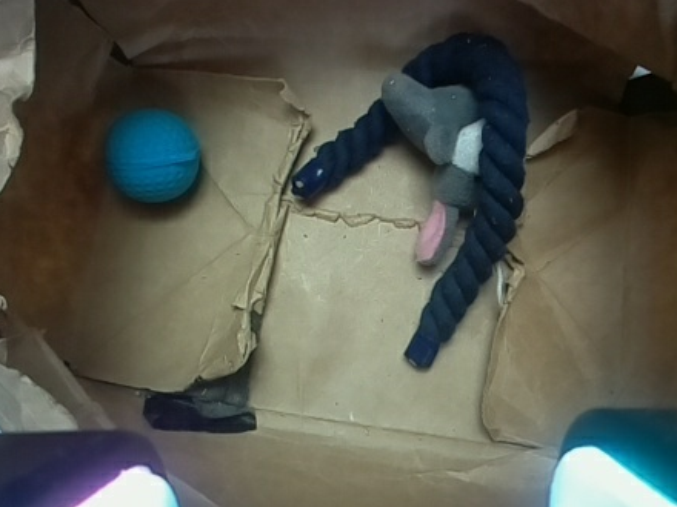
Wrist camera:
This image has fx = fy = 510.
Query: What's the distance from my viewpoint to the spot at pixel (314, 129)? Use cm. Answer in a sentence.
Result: From the viewpoint of this photo, the spot at pixel (314, 129) is 24.1 cm away.
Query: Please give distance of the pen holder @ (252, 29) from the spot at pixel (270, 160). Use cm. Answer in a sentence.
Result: No pen holder in view, so I can't say.
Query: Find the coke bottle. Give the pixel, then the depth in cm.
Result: I don't see the coke bottle anywhere in the frame.
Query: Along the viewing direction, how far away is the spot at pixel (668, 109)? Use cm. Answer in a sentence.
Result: The spot at pixel (668, 109) sits 20.6 cm from the camera.
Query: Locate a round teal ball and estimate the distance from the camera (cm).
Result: (153, 154), 20.9 cm
